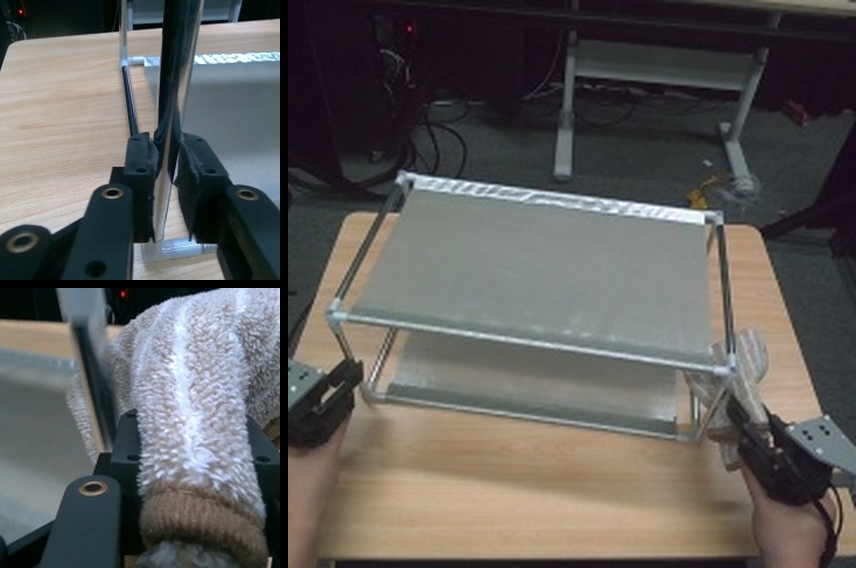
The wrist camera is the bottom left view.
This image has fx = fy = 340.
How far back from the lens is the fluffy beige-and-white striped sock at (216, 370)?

0.088 m

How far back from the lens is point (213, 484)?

0.067 m

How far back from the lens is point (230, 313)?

0.102 m

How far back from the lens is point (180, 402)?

0.082 m

